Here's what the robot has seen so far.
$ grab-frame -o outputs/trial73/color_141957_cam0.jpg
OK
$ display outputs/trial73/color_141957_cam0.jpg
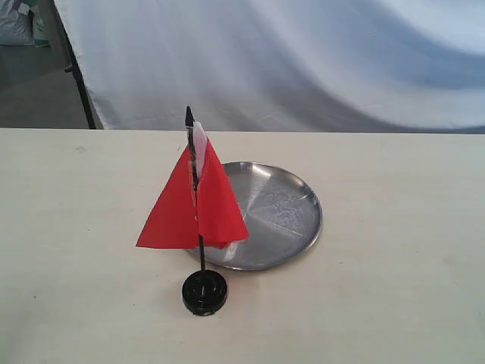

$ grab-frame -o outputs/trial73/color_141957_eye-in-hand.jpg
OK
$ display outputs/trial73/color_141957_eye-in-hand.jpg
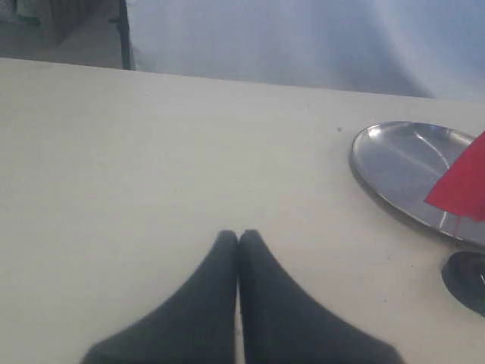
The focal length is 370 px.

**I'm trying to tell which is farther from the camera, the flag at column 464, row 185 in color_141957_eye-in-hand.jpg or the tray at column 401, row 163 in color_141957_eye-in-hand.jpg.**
tray

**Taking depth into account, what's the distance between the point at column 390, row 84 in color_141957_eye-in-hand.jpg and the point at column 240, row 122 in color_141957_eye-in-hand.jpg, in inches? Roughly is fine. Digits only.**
18

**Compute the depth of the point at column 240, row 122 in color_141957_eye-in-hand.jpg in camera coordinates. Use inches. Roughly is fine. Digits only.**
22

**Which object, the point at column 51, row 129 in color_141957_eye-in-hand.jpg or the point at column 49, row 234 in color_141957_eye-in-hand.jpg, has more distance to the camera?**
point at column 51, row 129 in color_141957_eye-in-hand.jpg

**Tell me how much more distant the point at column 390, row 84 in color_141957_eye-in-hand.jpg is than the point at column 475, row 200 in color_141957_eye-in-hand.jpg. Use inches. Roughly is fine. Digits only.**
19

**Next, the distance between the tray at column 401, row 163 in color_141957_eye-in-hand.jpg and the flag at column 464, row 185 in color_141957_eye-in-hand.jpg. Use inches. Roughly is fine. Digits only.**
6

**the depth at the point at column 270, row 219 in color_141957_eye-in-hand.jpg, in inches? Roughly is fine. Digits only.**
15

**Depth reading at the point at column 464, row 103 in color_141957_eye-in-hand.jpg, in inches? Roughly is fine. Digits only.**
28

